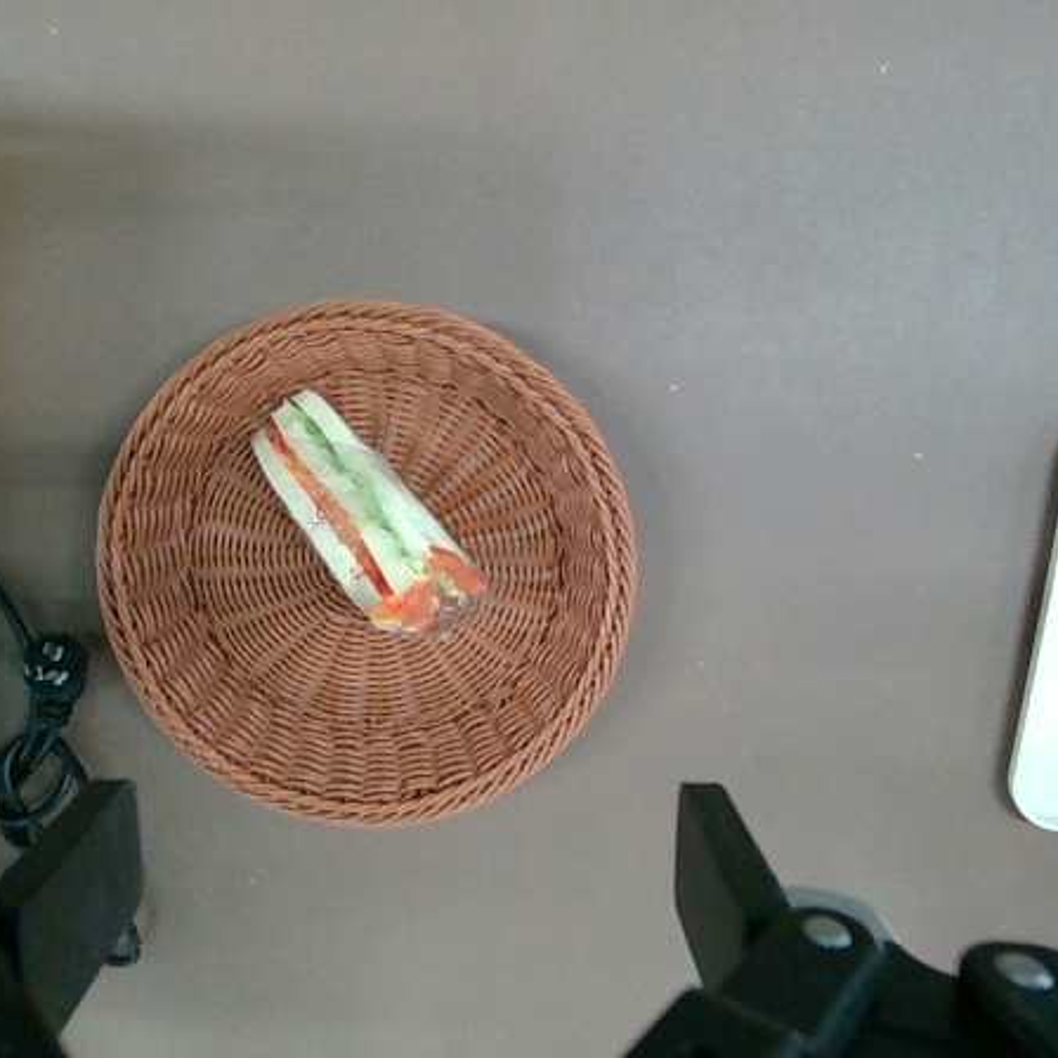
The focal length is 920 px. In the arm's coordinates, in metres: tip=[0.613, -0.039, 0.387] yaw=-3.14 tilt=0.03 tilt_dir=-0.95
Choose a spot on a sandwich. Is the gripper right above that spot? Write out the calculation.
Sandwich: at (364, 516)
Going straight down, the gripper lands at: (468, 502)
Error right in the image ≈ -0.047 m
Error up in the image ≈ 0.006 m
Image right, in the arm's axes = (cos(yaw), sin(yaw)) = (cos(-3.14), sin(-3.14)) = (-1.000, -0.002)
Image up, in the arm's axes = (-sin(yaw), cos(yaw)) = (0.002, -1.000)
Move = error right × image right + error up × image up = -0.047 × (-1.000, -0.002) + 0.006 × (0.002, -1.000) = (0.047, -0.006) m
Target = tip + move = (0.613, -0.039) + (0.047, -0.006) = (0.660, -0.045) m
Distance to move = √(0.047² + (-0.006)²) = 0.047 m
Lined up (within 0.02 m)? 0.047 ≥ 0.02, so no
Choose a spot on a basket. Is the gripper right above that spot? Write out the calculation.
Basket: at (230, 657)
Going straight down, the gripper lands at: (468, 502)
Error right in the image ≈ -0.144 m
Error up in the image ≈ -0.095 m
Image right, in the arm's axes = (cos(yaw), sin(yaw)) = (cos(-3.14), sin(-3.14)) = (-1.000, -0.002)
Image up, in the arm's axes = (-sin(yaw), cos(yaw)) = (0.002, -1.000)
Move = error right × image right + error up × image up = -0.144 × (-1.000, -0.002) + (-0.095) × (0.002, -1.000) = (0.144, 0.095) m
Target = tip + move = (0.613, -0.039) + (0.144, 0.095) = (0.757, 0.056) m
Distance to move = √(0.144² + 0.095²) = 0.173 m
Lined up (within 0.02 m)? 0.173 ≥ 0.02, so no
